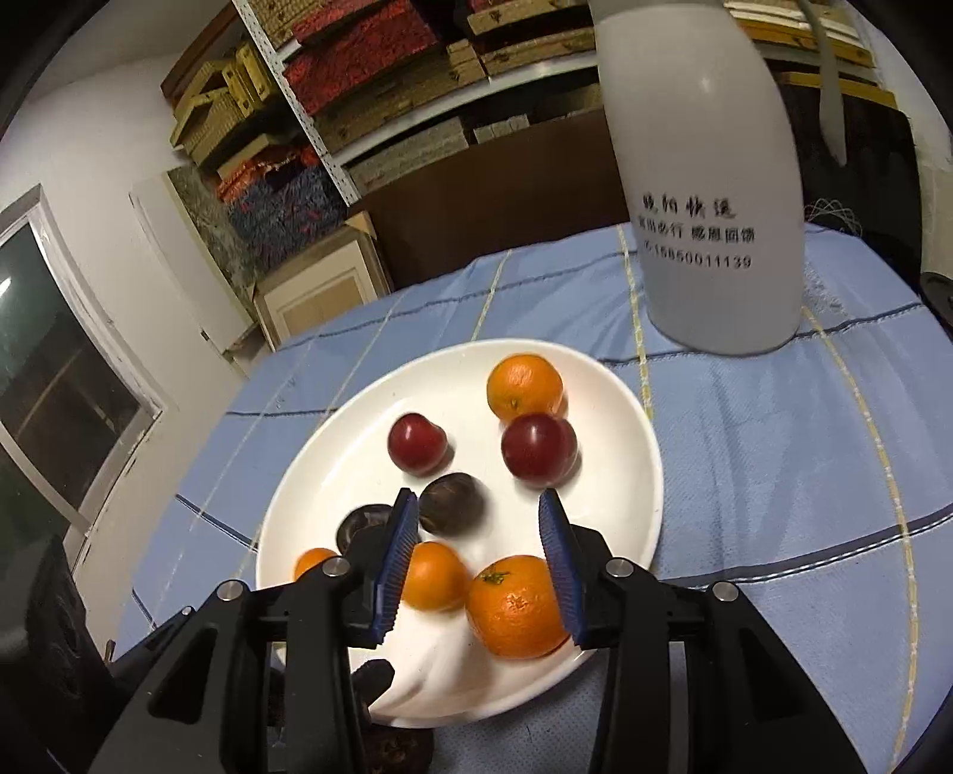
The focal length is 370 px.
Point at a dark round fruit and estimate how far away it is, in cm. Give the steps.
Pixel: (537, 445)
Opposite edges: (502, 440), (575, 459)
Size in the image = √((575 - 502)² + (459 - 440)²) = 75 px
Physical size ≈ 3.9 cm
Distance = focal length × physical size / size in the image = 370 × 3.9 / 75 = 19.2 cm
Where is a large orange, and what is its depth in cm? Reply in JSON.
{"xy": [435, 584], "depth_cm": 15.2}
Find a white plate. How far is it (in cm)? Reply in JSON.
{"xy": [448, 678], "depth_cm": 13.6}
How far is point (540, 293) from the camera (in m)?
0.367
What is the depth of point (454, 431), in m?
0.261
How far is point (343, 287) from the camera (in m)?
1.116
